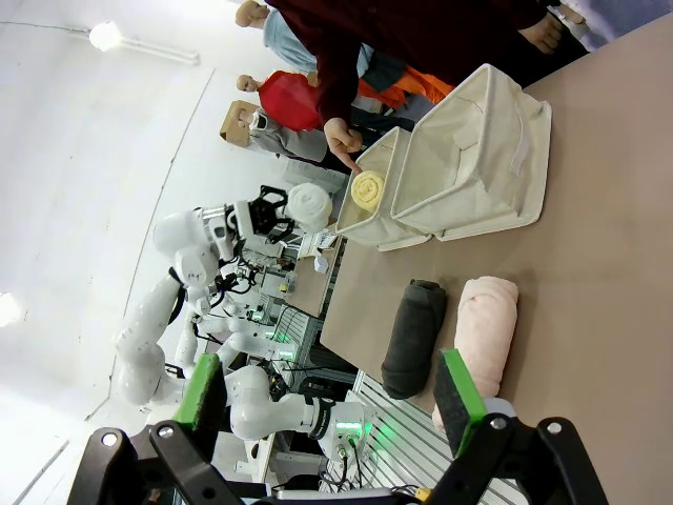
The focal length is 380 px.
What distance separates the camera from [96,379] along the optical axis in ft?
12.935

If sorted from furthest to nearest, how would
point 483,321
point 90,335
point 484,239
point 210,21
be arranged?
point 90,335 > point 210,21 > point 484,239 > point 483,321

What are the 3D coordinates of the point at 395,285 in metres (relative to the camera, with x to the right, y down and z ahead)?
(0.136, 0.060, 0.878)

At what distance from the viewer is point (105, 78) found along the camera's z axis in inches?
154.86

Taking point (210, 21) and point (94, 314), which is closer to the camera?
point (210, 21)

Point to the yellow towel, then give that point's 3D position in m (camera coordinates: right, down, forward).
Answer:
[367, 189], at (0.062, -0.144, 0.778)

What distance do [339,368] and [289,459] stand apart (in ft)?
2.656

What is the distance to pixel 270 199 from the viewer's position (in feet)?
2.728

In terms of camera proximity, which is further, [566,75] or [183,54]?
[183,54]

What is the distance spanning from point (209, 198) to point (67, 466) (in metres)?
3.459

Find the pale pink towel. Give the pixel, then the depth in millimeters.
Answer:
(486, 321), 459 millimeters

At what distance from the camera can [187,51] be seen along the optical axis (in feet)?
13.238

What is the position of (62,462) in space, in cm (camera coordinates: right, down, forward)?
(-264.4, 194.7, 261.2)

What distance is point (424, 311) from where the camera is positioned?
629 millimetres

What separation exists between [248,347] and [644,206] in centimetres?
202.0

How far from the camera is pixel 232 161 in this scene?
4547 millimetres

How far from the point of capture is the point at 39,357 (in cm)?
367.4

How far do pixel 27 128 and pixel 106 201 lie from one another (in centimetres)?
163.8

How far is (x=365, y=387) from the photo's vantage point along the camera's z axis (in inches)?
45.62
